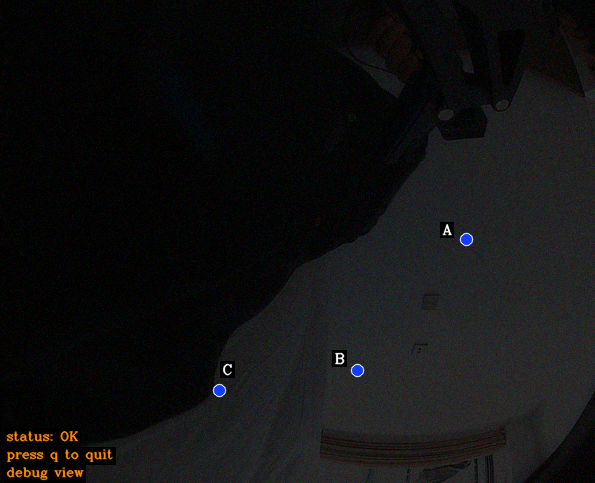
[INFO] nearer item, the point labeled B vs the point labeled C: The point labeled C.
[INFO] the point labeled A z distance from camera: 88.3 cm.
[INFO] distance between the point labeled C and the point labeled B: 139.6 cm.
